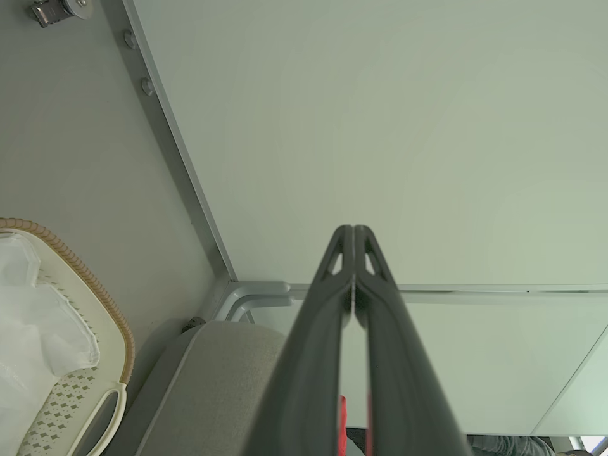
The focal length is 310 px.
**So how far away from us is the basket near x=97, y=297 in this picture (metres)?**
0.420 m.

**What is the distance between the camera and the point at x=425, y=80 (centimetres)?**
57.6 cm.

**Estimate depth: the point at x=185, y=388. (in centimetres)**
66.6 cm.

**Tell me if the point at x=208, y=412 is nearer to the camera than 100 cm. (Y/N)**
Y.

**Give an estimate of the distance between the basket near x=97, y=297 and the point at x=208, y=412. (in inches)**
13.4 in.

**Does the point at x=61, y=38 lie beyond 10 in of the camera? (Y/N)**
Y.

